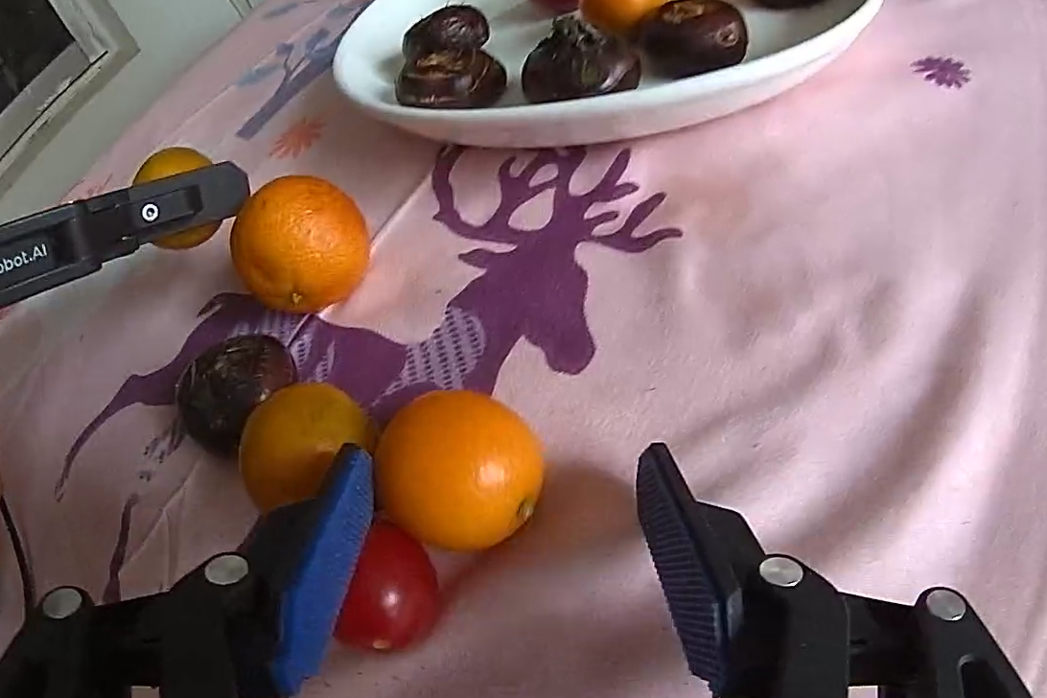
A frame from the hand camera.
Cutting the print down the middle and keeping only the left piece, would you still have most of the yellow fruit at (292, 434)? yes
Shove the yellow fruit at (292, 434) away from the smooth yellow-orange round fruit at (457, 465): does it go right or left in this picture? left
